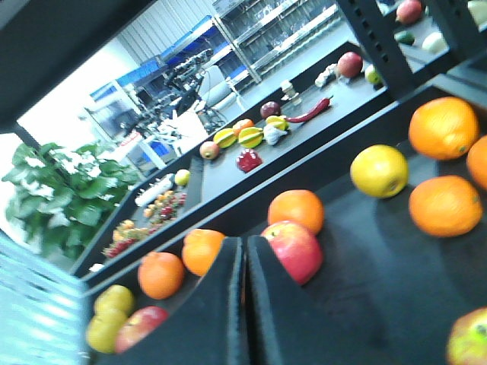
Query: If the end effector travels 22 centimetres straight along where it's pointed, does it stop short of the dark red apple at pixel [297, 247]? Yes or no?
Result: Yes.
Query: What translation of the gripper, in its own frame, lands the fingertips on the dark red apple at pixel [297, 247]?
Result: 7.8 centimetres to the right, 21.8 centimetres down, 35.8 centimetres forward.
